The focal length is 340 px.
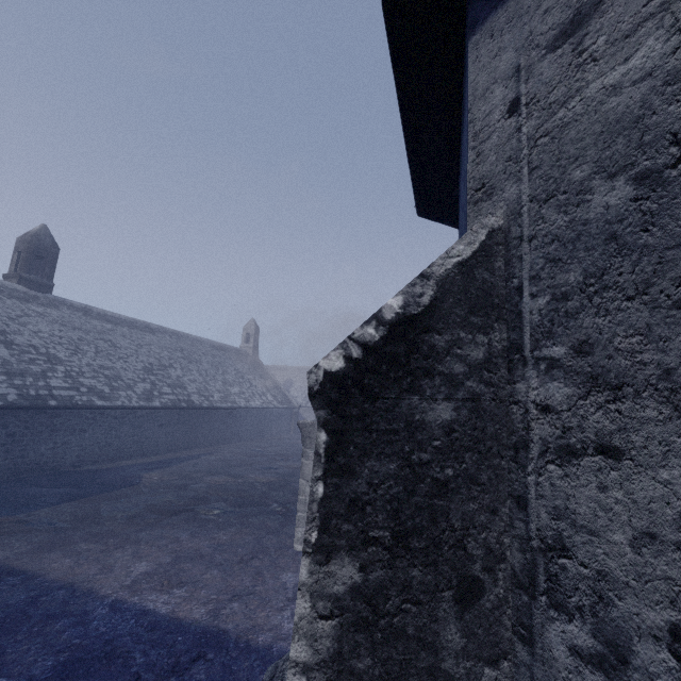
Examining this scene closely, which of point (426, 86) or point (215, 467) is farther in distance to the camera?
point (215, 467)

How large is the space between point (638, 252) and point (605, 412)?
711 mm

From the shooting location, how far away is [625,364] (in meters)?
1.47

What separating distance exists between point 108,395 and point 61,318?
6394 millimetres

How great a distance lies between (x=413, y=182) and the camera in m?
5.07

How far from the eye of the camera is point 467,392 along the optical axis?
1.89 metres

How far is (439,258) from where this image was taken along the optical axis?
2025 millimetres

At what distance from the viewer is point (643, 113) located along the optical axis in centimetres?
155

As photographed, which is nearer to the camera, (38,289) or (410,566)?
(410,566)

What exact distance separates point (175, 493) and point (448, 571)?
559 inches

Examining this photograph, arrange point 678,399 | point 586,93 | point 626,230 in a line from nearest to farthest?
point 678,399 < point 626,230 < point 586,93

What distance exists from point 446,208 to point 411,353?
4734 mm

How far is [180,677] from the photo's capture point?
4750 millimetres

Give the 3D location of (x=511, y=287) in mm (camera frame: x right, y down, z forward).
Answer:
(989, -305, 1973)

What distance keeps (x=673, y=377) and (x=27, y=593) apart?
32.5 feet

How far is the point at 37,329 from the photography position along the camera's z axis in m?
17.8

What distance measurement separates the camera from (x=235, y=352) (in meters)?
37.3

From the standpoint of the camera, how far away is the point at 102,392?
58.0 feet

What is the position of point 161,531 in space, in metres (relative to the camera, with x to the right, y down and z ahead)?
(-5.03, 5.36, 9.55)

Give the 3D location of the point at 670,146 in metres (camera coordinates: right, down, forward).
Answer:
(1.40, -0.82, 1.44)

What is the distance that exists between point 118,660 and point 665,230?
7.74 m

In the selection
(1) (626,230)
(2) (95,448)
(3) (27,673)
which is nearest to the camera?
(1) (626,230)

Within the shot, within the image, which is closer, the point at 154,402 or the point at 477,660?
the point at 477,660
